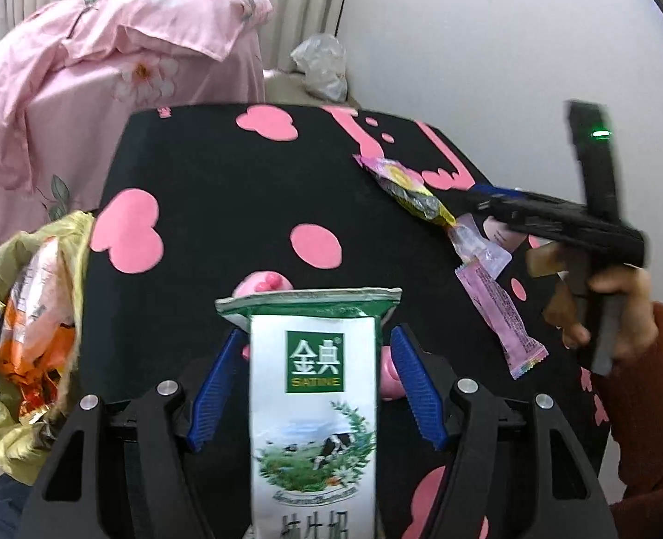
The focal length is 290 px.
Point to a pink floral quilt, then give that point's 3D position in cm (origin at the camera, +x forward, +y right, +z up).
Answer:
(110, 59), at (23.0, -31.9, 30.9)

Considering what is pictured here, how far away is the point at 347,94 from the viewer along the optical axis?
5.227 feet

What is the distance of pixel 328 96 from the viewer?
151.6 centimetres

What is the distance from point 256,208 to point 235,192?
2.6 cm

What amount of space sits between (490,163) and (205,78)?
0.83 meters

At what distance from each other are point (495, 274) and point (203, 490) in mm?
282

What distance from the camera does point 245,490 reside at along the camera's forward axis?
108 mm

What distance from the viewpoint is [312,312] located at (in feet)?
0.34

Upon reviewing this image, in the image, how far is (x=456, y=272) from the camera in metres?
0.25

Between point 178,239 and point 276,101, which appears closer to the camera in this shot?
point 178,239

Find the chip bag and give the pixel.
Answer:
(406,183)

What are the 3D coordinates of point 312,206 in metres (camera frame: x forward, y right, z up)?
(0.240, -0.016, 0.054)

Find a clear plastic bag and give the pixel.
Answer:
(322, 65)

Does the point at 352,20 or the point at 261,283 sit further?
the point at 352,20

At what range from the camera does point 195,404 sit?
0.07 m

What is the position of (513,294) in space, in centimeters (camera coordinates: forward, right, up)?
(25.9, 19.4, -2.8)

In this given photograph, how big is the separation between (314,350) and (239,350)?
3.0 cm

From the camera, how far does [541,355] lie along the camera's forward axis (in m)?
0.18

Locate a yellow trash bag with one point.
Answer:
(16, 337)

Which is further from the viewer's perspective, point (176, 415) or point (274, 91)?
point (274, 91)

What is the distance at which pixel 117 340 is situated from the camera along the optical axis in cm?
12.8
